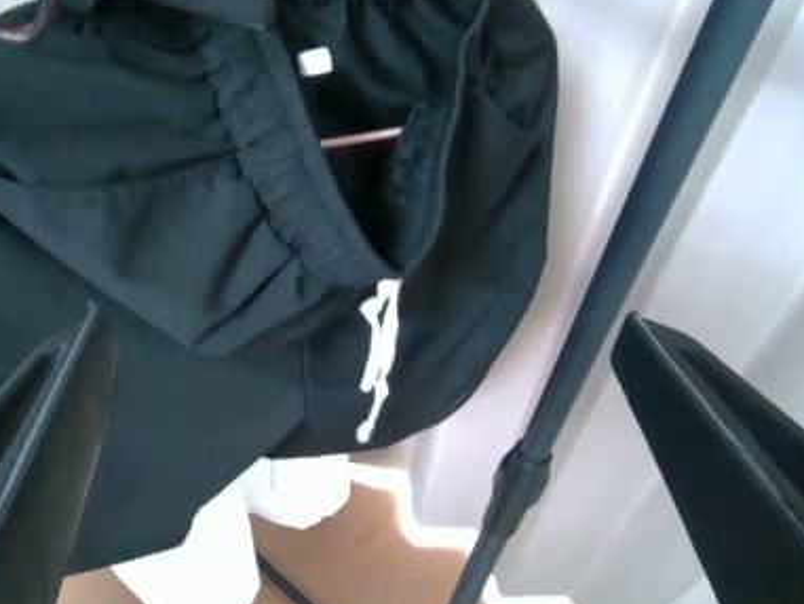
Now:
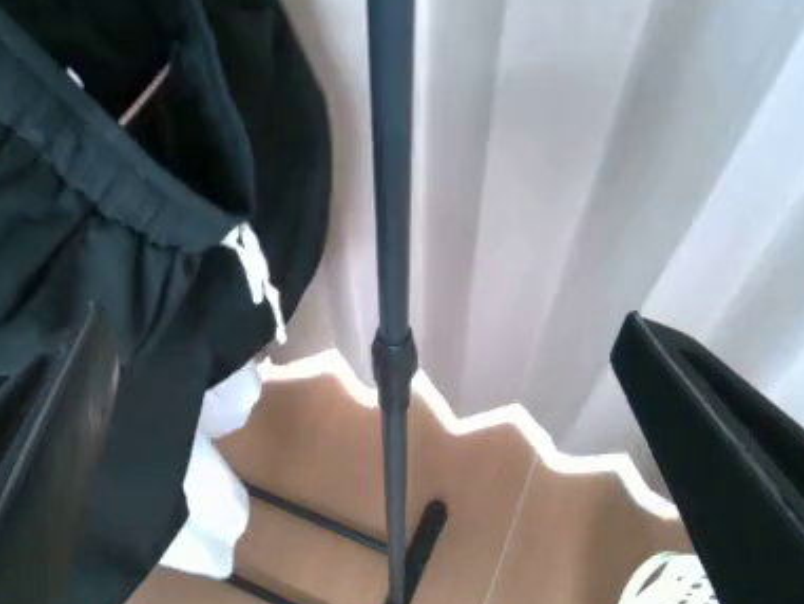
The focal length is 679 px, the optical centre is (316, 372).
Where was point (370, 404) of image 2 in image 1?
[421, 543]
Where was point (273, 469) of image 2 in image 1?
[304, 566]
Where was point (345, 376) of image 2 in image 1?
[402, 506]
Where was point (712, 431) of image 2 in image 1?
on the gripper
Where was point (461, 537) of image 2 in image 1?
out of view
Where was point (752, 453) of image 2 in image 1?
on the gripper
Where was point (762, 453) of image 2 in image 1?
on the gripper
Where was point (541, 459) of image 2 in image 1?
out of view
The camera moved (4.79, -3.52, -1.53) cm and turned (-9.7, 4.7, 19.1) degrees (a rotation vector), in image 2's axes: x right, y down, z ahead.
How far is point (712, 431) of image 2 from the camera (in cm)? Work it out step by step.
Same point in image 1: it moves with the camera, so can't triangulate
Depth ≈ 10.2 cm
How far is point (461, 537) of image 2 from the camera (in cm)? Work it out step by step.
Same point in image 1: out of view, so can't triangulate
Depth ≈ 124.3 cm
